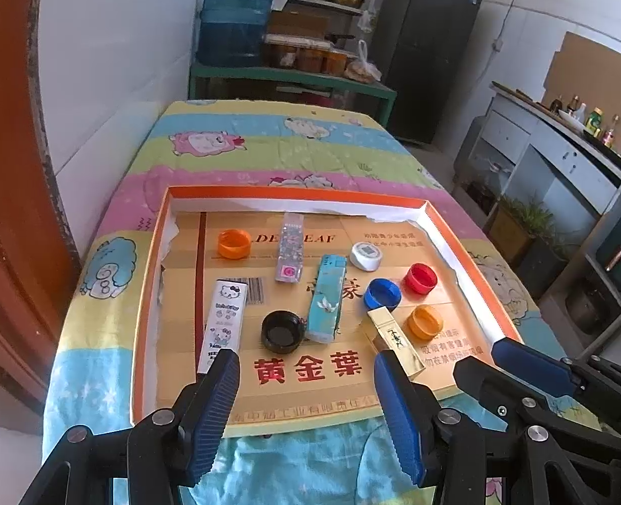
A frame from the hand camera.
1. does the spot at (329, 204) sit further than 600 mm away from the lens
no
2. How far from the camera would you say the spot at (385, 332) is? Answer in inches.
8.7 in
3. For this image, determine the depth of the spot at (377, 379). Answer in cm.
11.0 cm
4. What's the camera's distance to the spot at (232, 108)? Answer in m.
0.603 m
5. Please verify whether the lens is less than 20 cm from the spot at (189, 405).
yes
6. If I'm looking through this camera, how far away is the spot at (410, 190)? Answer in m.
0.457 m
